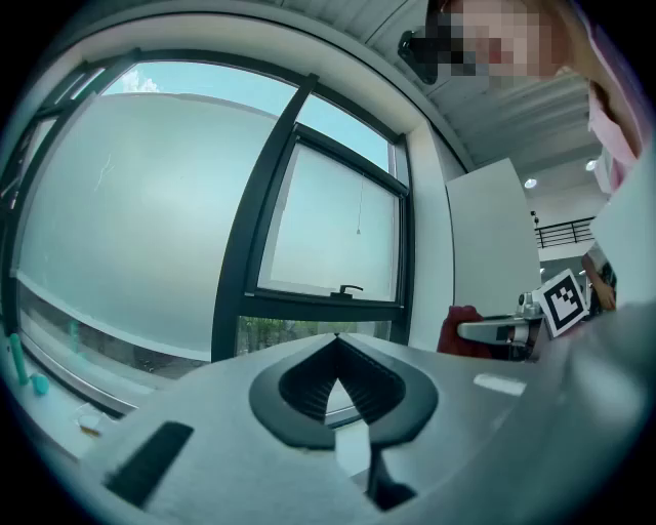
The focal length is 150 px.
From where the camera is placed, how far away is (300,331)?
0.664 meters

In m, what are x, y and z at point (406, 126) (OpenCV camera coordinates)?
(0.673, -1.196, 1.049)

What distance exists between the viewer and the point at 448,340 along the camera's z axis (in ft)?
0.595

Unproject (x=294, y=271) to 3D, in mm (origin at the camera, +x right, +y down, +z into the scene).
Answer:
(-162, 50, 675)

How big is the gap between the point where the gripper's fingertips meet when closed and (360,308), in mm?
699

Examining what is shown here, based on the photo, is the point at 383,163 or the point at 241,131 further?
the point at 383,163

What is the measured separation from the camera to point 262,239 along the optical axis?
1.781ft

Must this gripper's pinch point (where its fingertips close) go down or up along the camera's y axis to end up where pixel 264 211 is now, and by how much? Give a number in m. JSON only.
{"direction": "up", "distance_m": 0.237}

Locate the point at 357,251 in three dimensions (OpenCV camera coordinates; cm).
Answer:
(14.8, -4.7, 86.7)

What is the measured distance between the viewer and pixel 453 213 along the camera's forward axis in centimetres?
74.7

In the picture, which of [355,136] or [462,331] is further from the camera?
[355,136]

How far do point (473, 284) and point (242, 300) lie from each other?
103.4 cm

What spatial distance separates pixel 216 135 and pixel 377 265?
1106 millimetres

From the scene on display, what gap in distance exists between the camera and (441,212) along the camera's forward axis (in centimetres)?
81.6

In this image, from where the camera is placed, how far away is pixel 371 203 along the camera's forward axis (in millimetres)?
964

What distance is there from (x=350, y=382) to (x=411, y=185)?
1.266m

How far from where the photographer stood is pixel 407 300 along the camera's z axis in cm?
89.3

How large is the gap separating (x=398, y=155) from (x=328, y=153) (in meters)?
0.758

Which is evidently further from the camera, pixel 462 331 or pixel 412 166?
pixel 412 166

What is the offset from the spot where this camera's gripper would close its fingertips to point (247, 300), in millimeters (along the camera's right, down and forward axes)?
(-308, 94, 397)

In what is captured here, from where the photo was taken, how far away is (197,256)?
46.4 cm

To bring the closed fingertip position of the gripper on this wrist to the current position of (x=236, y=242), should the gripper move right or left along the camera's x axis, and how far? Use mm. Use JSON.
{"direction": "left", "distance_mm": 321}

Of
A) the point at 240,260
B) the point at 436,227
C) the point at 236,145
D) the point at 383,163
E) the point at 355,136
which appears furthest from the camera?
the point at 383,163

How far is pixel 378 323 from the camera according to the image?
93.3 centimetres

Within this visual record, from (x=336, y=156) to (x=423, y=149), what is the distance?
0.778 m

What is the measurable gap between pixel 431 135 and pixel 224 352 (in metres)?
1.787

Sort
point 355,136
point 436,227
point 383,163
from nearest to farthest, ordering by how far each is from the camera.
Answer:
point 436,227 → point 355,136 → point 383,163
